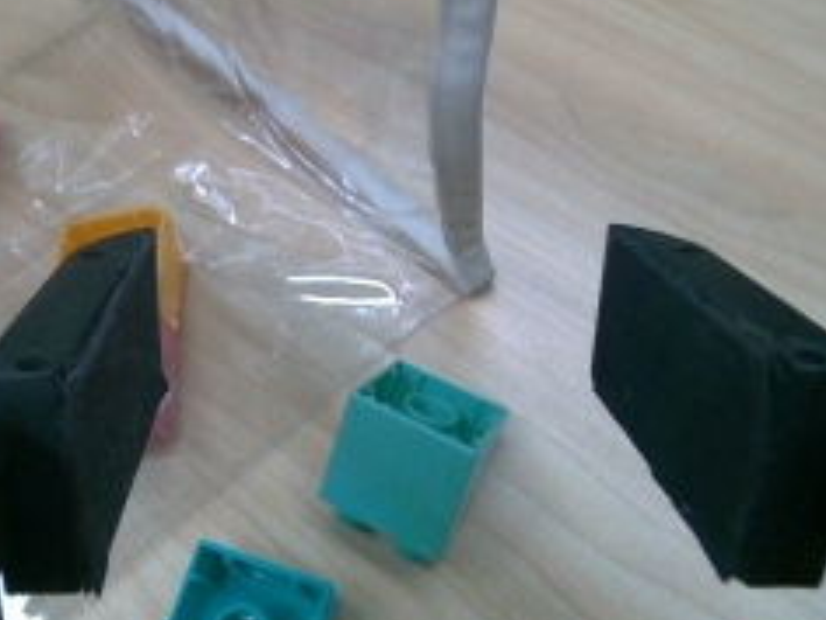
Q: For my lab report, what is the width of the teal block seen at (421, 429)?
A: approx. 0.031 m
Q: How far does the teal block seen at (421, 429) lie from the point of view of this shot?
A: approx. 0.166 m
